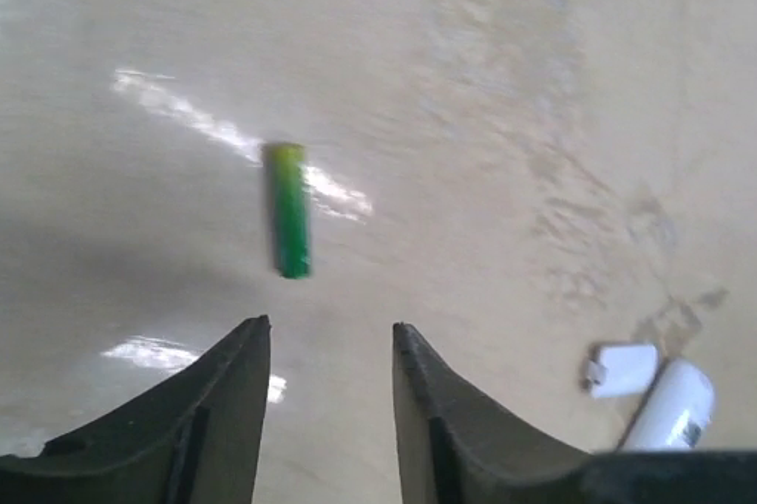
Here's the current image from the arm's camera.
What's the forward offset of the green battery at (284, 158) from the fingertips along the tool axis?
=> 6.1 cm
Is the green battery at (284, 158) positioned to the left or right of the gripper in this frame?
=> Left
